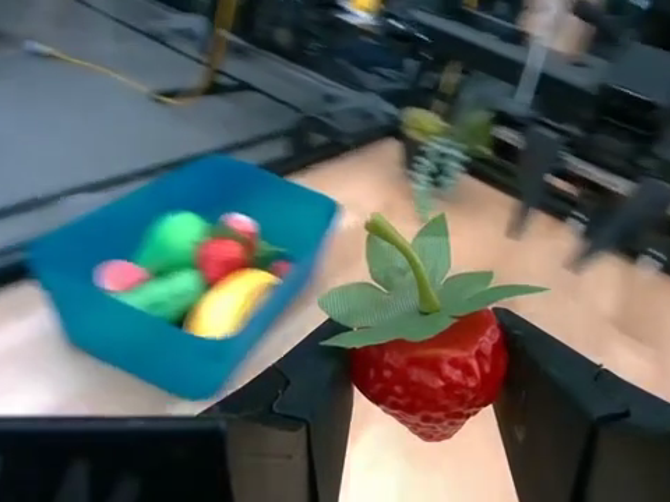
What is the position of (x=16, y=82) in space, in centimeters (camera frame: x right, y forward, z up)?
(-158.5, 240.5, 84.1)

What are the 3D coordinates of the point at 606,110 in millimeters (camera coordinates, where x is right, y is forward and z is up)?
(199, 313, 103)

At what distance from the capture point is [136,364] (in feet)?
0.877

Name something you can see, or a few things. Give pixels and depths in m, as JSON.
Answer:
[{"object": "red strawberry", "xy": [425, 375], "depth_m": 0.080}]

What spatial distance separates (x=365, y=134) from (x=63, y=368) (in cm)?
49.2

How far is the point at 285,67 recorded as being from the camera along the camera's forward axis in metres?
3.745

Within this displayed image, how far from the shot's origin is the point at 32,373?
0.882ft

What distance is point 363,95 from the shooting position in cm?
336.4

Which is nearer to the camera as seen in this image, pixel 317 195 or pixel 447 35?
pixel 317 195

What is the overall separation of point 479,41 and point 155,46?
10.100 feet

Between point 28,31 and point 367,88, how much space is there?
2.146 metres

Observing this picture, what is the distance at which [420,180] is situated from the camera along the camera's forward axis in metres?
0.555

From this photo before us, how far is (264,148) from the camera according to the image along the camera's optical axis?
2.491 meters

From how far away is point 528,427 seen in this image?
7.4 cm

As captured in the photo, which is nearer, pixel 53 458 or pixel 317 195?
pixel 53 458

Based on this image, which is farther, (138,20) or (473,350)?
(138,20)

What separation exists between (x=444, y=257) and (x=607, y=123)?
282 millimetres

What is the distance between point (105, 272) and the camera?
0.304 meters
